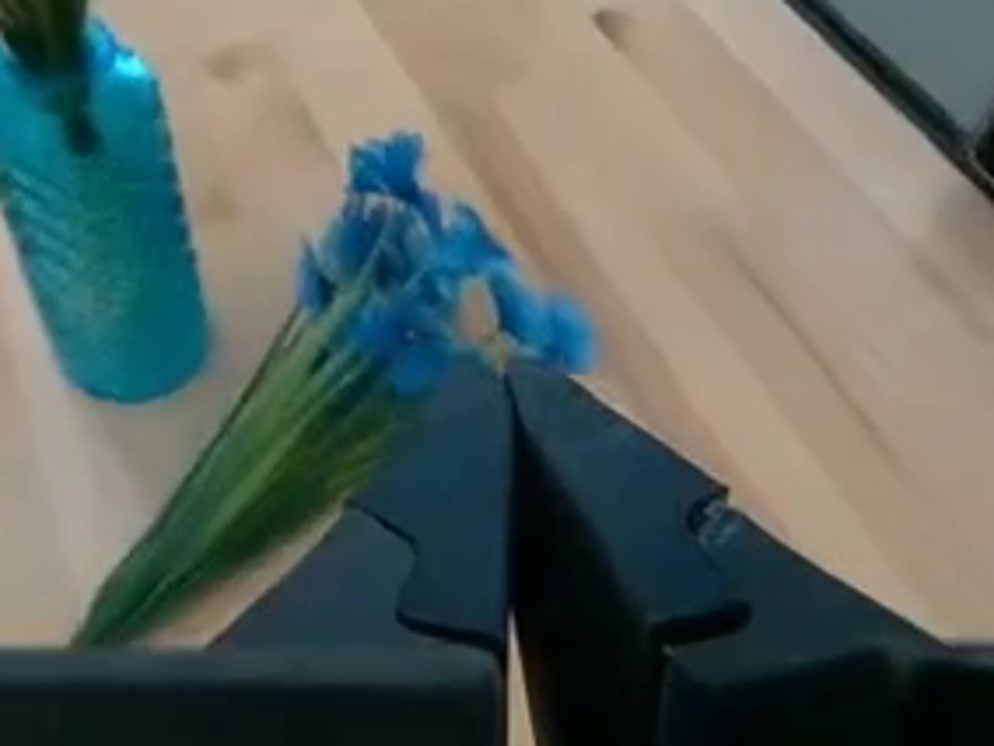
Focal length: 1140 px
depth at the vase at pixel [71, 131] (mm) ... 321
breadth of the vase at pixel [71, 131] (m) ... 0.05
